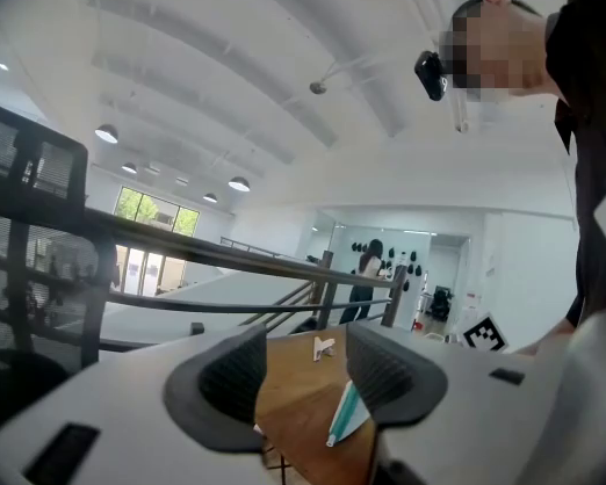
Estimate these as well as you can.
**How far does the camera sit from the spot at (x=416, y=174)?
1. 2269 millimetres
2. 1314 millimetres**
1

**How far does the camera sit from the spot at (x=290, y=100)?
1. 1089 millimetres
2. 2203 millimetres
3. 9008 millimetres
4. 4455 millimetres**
2

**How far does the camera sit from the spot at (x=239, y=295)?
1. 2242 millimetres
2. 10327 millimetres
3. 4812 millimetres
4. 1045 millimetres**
1

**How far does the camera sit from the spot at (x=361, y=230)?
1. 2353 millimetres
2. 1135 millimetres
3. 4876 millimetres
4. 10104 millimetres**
3

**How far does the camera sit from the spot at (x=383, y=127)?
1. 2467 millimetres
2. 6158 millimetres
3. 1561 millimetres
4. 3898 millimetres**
1

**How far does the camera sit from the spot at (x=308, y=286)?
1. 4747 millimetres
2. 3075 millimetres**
2

